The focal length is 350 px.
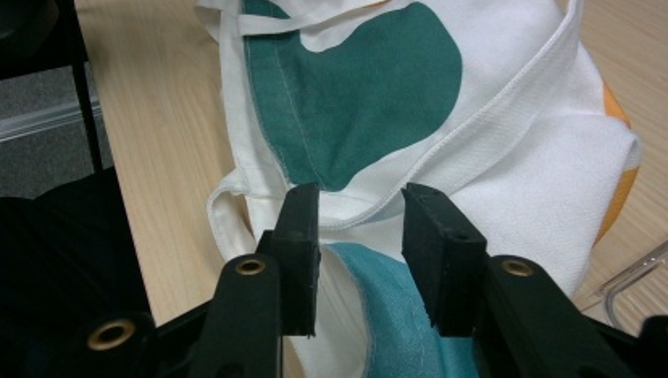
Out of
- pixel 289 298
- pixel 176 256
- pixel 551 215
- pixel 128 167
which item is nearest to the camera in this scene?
pixel 289 298

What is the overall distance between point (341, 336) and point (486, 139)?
0.354 feet

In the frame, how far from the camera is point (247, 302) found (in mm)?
60

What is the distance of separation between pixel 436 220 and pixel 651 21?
0.448m

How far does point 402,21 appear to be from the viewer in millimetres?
206

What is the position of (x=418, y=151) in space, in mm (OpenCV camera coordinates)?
(45, -20, 186)

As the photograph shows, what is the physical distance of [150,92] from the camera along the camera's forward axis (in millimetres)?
272

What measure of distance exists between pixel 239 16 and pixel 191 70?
5.9cm

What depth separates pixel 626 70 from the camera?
31.1 cm

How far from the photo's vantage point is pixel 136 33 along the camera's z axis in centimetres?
31.9

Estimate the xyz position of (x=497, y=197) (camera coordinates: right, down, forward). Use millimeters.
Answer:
(70, 4, 149)

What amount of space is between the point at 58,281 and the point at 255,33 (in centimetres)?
22.9

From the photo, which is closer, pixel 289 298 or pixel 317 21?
pixel 289 298

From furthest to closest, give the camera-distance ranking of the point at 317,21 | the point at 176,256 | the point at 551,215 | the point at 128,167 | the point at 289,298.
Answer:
the point at 317,21 > the point at 128,167 > the point at 176,256 > the point at 551,215 > the point at 289,298

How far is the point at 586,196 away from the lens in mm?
140

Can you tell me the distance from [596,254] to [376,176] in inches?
5.41

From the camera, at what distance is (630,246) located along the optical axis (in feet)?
0.678

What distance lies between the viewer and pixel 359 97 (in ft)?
0.665

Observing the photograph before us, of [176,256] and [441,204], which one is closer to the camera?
[441,204]

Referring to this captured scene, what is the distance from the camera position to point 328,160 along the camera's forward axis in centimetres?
20.2

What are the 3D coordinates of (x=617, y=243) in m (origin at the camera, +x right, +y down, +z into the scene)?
(0.168, 0.032, 0.208)

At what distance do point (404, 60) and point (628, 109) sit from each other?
21.4cm

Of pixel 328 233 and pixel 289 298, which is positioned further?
pixel 328 233
